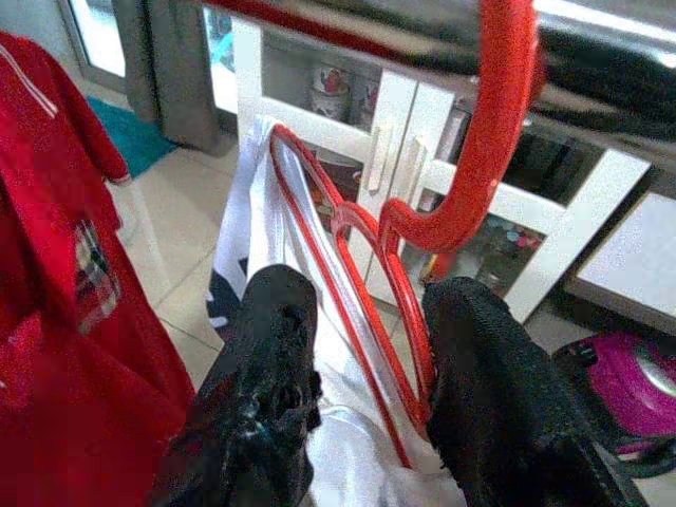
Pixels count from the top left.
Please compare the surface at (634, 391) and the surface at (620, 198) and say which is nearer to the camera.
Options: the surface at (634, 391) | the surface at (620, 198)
the surface at (620, 198)
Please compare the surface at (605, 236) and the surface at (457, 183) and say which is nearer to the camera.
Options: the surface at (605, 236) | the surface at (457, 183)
the surface at (457, 183)
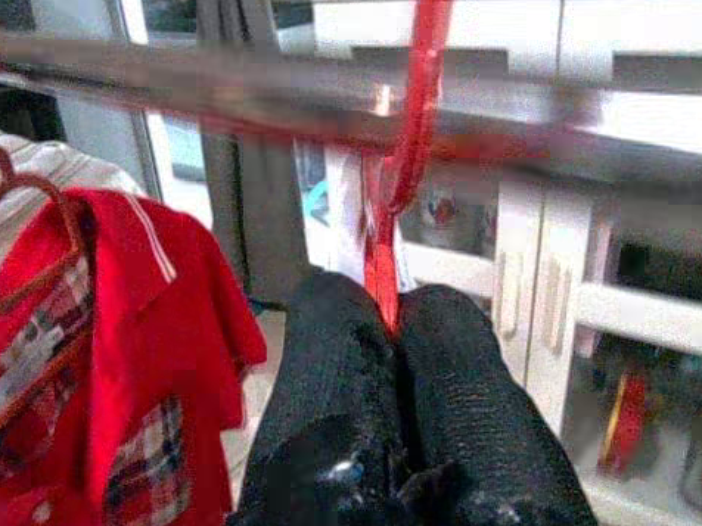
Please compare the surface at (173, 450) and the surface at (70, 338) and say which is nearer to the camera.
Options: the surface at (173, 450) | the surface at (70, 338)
the surface at (70, 338)
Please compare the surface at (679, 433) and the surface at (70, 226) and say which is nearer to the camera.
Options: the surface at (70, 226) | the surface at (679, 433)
the surface at (70, 226)
